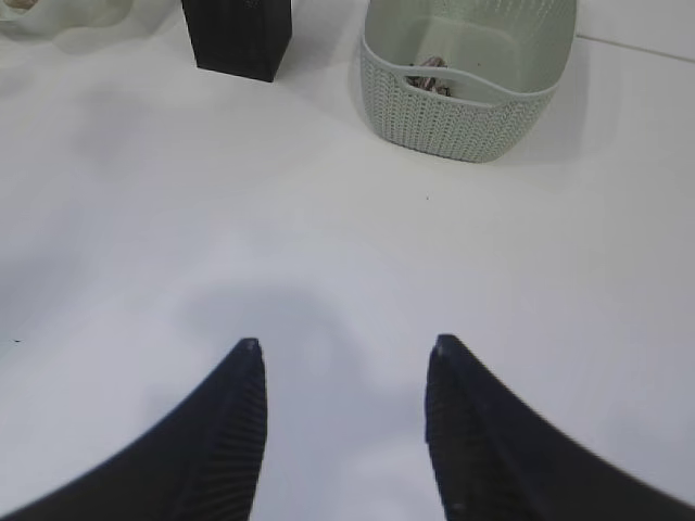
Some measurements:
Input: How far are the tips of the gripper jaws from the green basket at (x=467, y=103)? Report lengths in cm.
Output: 29.0 centimeters
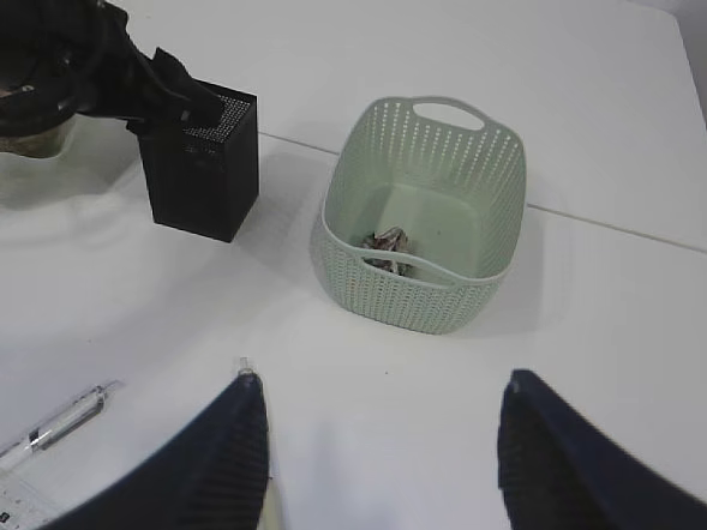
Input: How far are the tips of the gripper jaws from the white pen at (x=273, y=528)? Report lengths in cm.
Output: 28.6 centimeters
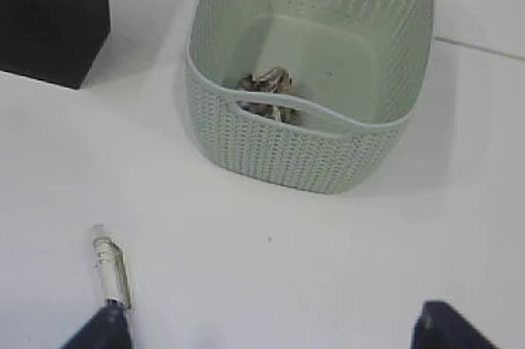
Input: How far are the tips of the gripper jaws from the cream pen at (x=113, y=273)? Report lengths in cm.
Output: 31.1 centimeters
